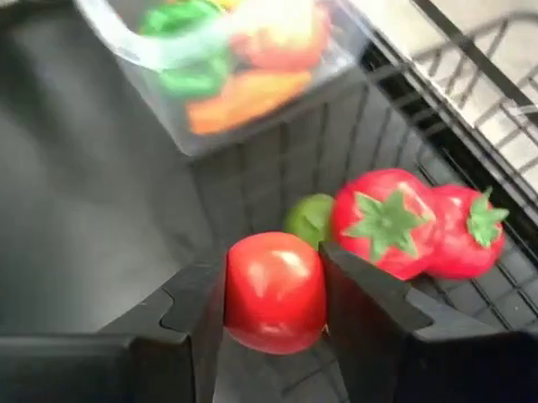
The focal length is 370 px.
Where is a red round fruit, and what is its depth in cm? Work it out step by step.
Location: (467, 251)
Opposite edges: (464, 278), (471, 189)
Apparent span = √((471 - 464)² + (278 - 189)²) = 89 px
True span ≈ 6.1 cm
Distance from the camera = focal length × true span / apparent span = 370 × 6.1 / 89 = 25.4 cm
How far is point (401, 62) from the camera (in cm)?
36.9
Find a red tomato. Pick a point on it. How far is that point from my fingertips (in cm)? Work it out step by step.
Where the fingertips would meet: at (281, 262), depth ≈ 10.9 cm
Red tomato: at (276, 300), depth ≈ 9.1 cm
Ahead = object depth - fingertip depth = 9.1 - 10.9 = -1.8 cm
Right of the fingertips ≈ -0.3 cm
Down from the fingertips ≈ 0.7 cm
Straight-line distance = √(ahead² + right² + down²) = √((-1.8)² + (-0.3)² + 0.7²) = 2.0 cm
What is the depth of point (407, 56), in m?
0.370
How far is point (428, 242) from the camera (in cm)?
20.6
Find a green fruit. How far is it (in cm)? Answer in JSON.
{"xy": [308, 216], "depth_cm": 26.2}
